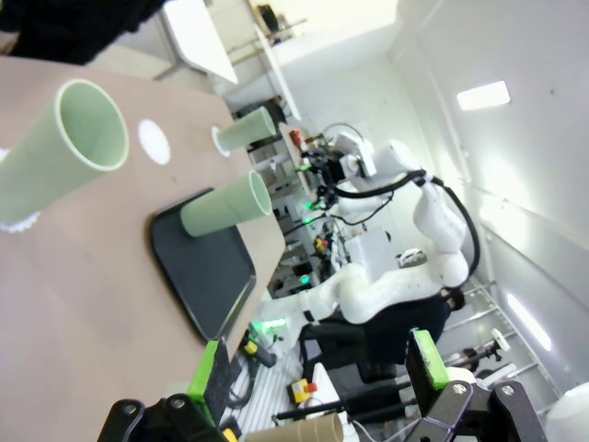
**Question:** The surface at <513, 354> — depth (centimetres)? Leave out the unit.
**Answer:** 350.0

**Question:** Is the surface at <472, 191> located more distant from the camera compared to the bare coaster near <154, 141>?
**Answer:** yes

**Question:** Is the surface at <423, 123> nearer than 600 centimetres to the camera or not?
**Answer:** yes

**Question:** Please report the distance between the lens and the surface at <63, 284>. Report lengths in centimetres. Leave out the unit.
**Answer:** 33.4

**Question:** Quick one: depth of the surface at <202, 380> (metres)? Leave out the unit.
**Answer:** 0.105

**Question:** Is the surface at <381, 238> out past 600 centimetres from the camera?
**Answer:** no

